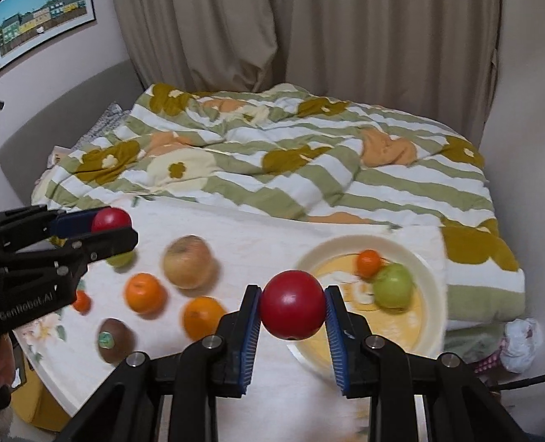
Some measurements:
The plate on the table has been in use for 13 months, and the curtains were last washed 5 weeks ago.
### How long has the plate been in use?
The plate has been in use for 13 months.

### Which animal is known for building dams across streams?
Beavers are known for building dams across streams.

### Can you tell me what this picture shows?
Black grippers hold round red items over a white table with assorted produce and a plate, with a bed and curtains behind it.

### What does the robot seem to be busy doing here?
It seems to be picking up round fruits or vegetables, perhaps to sort them onto the plate.

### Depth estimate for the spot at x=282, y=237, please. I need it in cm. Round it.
38

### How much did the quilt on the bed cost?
I can't tell its price from the photo.

